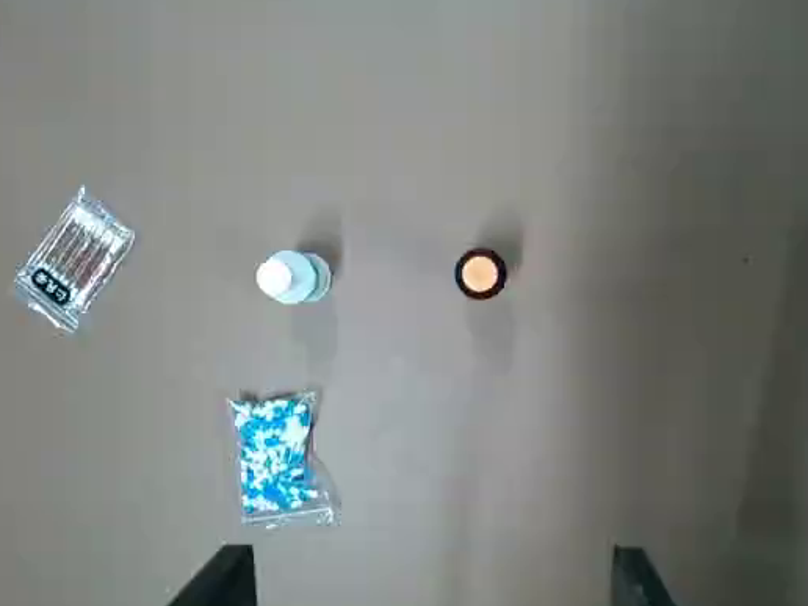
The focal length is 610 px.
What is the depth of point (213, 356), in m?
0.61
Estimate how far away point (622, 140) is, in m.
0.57
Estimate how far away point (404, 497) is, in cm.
62.2
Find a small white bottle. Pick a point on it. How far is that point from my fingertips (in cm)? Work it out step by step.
Where the fingertips would meet: pixel (437, 556), depth ≈ 15.6 cm
Small white bottle: pixel (290, 276), depth ≈ 50.3 cm
Ahead = object depth − fingertip depth = 50.3 − 15.6 = 34.7 cm
Right of the fingertips ≈ -14.0 cm
Down from the fingertips ≈ -12.0 cm
Distance = √(ahead² + right² + down²) = √(34.7² + (-14.0)² + (-12.0)²) = 39.3 cm
